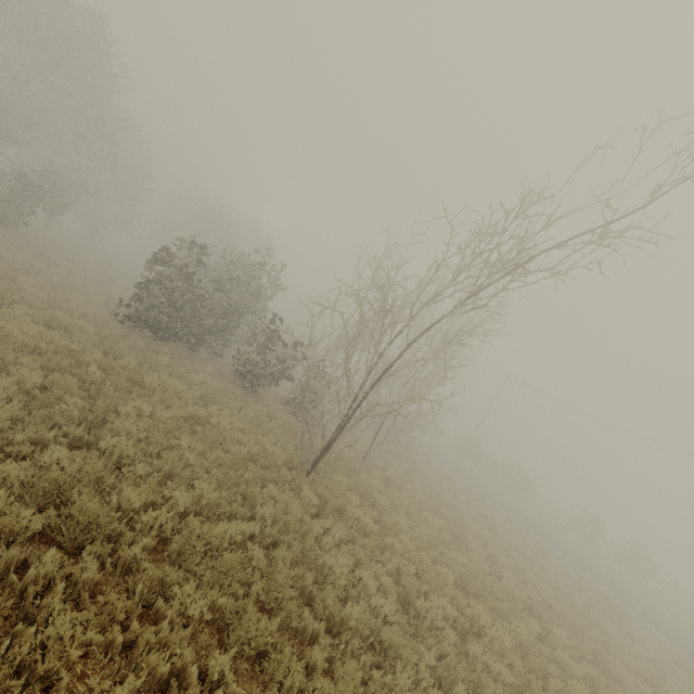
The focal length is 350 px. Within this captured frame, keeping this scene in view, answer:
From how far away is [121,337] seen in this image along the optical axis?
1377 centimetres

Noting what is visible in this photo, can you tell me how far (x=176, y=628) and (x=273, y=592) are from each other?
5.06 feet

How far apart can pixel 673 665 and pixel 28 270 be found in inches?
1194

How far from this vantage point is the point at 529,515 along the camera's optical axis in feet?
92.9

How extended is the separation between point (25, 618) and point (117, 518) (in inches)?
76.5

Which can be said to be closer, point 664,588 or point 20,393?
point 20,393

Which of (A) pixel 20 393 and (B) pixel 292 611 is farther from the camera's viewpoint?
(A) pixel 20 393

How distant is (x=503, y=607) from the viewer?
9.20 meters

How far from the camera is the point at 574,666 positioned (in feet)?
25.8

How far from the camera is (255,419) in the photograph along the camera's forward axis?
13344 mm

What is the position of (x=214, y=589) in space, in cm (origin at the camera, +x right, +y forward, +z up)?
(-192, 503, -351)

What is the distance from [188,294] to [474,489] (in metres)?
23.1

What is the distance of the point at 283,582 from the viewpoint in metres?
5.52

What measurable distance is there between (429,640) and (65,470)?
692 centimetres

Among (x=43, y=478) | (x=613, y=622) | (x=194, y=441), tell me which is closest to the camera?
(x=43, y=478)

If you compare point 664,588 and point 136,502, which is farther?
point 664,588

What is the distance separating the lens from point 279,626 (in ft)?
16.9

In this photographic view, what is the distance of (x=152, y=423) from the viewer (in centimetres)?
882

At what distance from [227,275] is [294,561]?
58.1 feet

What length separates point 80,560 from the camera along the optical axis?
14.1 ft

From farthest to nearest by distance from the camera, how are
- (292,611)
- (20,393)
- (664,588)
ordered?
(664,588) → (20,393) → (292,611)

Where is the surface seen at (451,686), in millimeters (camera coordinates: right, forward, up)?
(1736, 5758, -5641)
